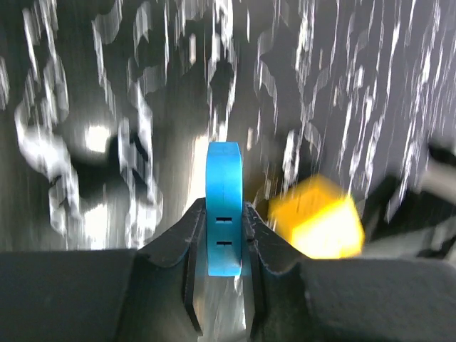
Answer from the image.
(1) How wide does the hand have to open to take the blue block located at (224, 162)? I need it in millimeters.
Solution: 16 millimeters
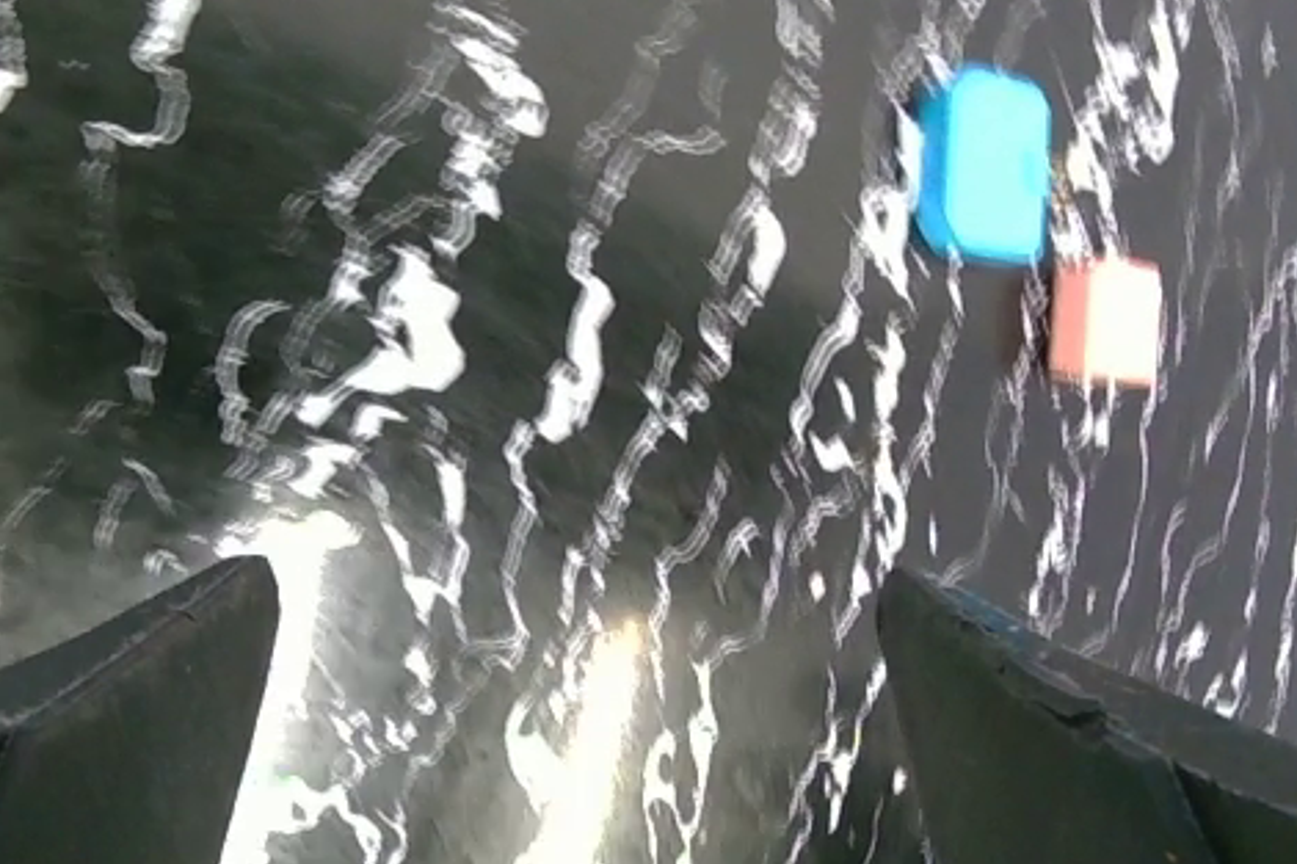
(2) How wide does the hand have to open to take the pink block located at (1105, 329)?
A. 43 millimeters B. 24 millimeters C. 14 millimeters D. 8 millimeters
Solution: A
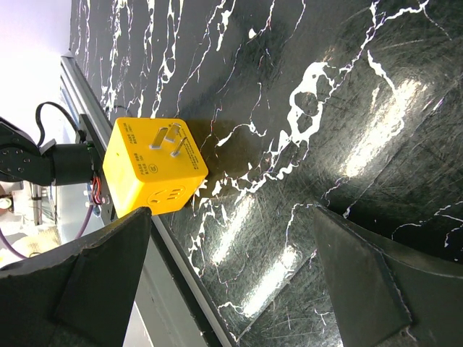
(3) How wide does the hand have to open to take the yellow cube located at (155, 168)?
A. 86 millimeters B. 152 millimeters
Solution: A
